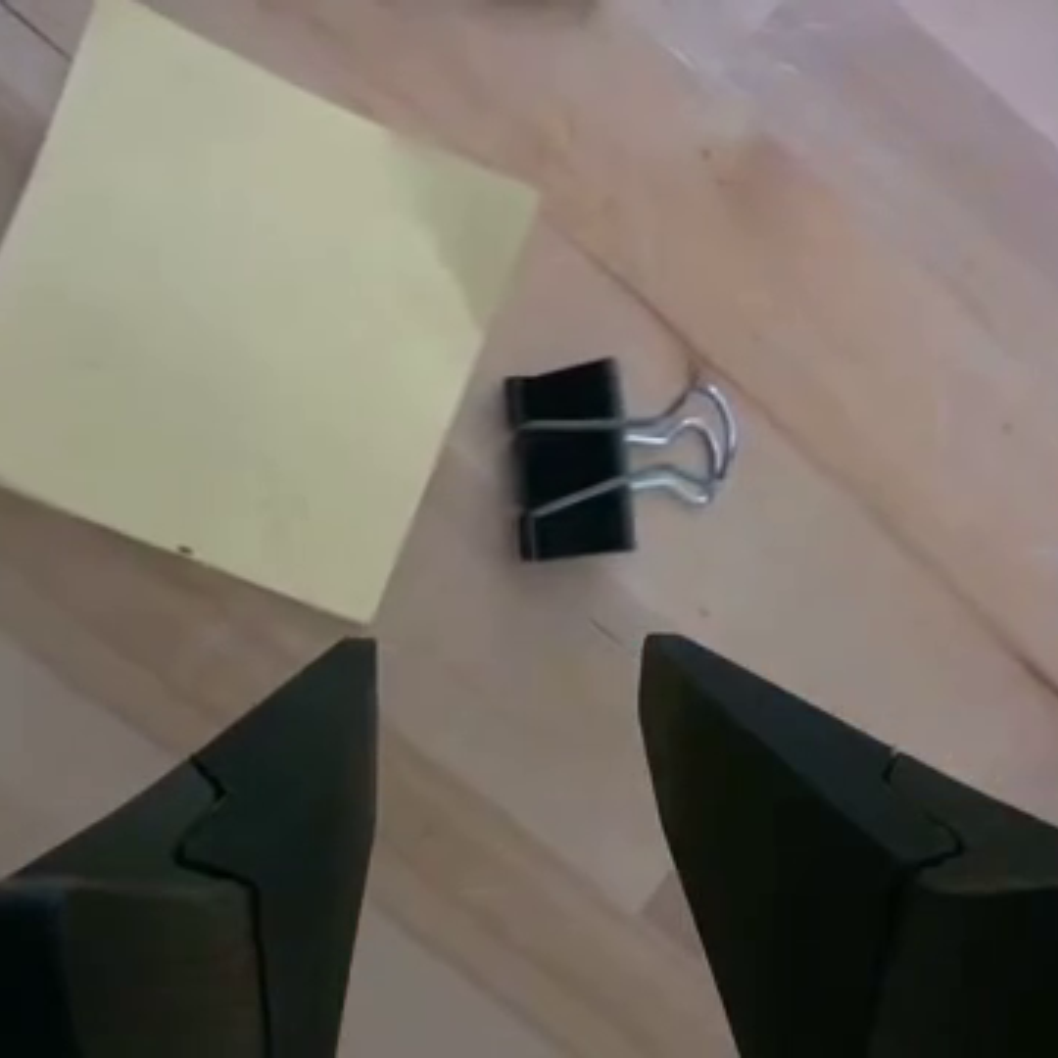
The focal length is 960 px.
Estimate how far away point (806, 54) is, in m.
0.189
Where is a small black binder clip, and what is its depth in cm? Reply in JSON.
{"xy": [577, 480], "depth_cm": 16.3}
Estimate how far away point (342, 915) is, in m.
0.083
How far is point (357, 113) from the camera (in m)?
0.170
